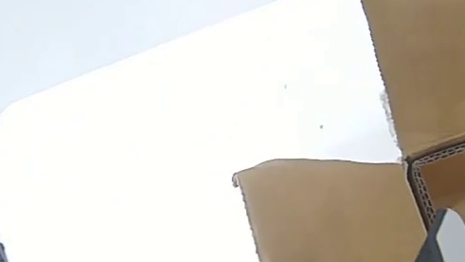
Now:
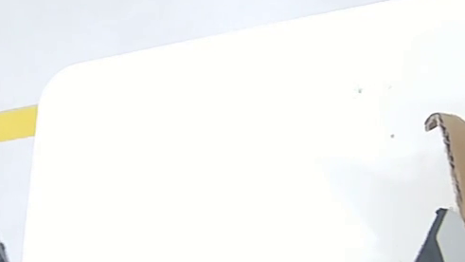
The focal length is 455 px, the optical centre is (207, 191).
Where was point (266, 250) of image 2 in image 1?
[219, 256]
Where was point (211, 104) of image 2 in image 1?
[149, 122]
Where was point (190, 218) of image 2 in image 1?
[145, 236]
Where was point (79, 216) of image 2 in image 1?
[43, 250]
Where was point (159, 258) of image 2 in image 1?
out of view
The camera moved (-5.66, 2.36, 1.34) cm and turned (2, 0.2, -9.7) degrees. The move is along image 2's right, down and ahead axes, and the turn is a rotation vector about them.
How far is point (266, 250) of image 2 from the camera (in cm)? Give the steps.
In image 1: (219, 256)
Lens distortion: small
With the camera's turn undone = (219, 256) rotated by (-2, -0.2, 9.7) degrees = (205, 273)
Parallax in x = 205 − 266 = -61 px
Pixels from centre = 205 − 207 = -2 px
Depth = (focal length × move right − pixels from centre × move ahead) ÷ parallax = (455 × (-5.66) − (-2) × 1.34) ÷ (-61) = (-2575.3 − (-2.68)) ÷ (-61) = -2572.62 ÷ (-61) = 42.2 cm
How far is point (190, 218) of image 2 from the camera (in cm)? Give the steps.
In image 1: (145, 236)
Lens distortion: small
With the camera's turn undone = (145, 236) rotated by (-2, -0.2, 9.7) degrees = (135, 241)
Parallax in x = 135 − 190 = -55 px
Pixels from centre = 135 − 207 = -72 px
Depth = (focal length × move right − pixels from centre × move ahead) ÷ parallax = (455 × (-5.66) − (-72) × 1.34) ÷ (-55) = (-2575.3 − (-96.48)) ÷ (-55) = -2478.82 ÷ (-55) = 45.1 cm
